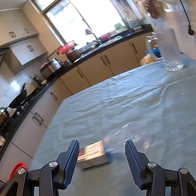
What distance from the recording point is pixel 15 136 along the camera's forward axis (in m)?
0.755

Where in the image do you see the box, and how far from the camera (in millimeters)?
(92, 155), 200 millimeters

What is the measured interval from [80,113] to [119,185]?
31.0 cm

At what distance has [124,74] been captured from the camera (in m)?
0.506

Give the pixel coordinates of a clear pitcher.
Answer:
(169, 49)

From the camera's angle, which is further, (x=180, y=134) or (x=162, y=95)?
(x=162, y=95)

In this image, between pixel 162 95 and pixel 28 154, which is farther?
pixel 28 154

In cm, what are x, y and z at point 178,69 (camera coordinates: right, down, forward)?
(28.6, -11.5, 32.3)

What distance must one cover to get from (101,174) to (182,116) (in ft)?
0.701

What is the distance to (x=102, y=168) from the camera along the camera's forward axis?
0.653 feet

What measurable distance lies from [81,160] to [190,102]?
0.285 m

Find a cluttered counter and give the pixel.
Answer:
[33,100]

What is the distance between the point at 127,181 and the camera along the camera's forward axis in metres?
0.152

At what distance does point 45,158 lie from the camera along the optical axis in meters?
0.313

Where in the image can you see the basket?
[16,170]

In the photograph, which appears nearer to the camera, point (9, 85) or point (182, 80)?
point (182, 80)

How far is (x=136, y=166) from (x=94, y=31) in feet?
6.623

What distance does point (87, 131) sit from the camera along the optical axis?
0.323m

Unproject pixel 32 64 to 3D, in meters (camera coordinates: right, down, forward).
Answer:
(-1.253, -0.695, 1.854)

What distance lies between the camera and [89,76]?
60.43 inches

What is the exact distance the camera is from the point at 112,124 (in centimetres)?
29.1
